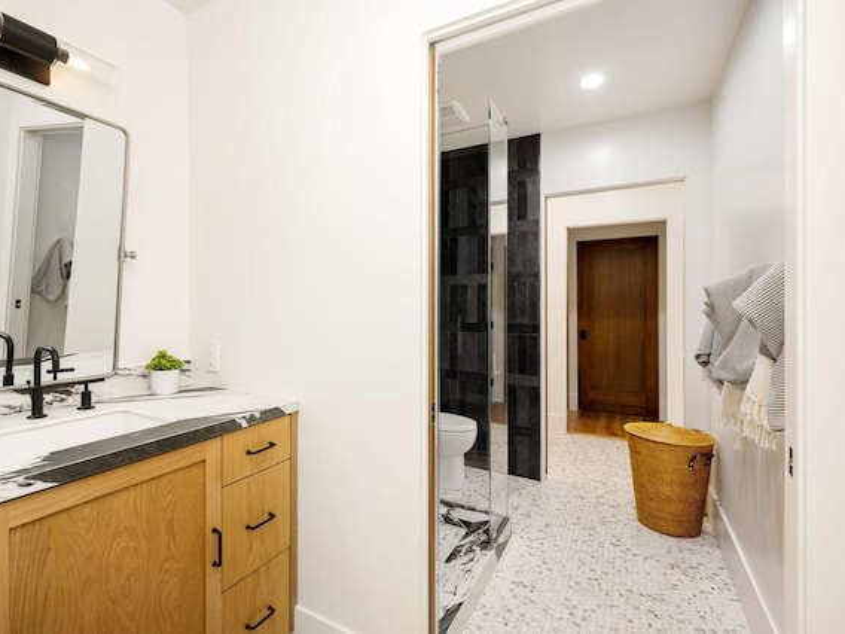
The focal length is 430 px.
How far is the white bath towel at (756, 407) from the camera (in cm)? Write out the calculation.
Edges: (757, 355), (765, 449)
True span ≈ 24.8 cm
Apparent span = √((765 - 757)² + (449 - 355)²) = 94 px
Depth = focal length · true span / apparent span = 430 · 24.8 / 94 = 113.4 cm
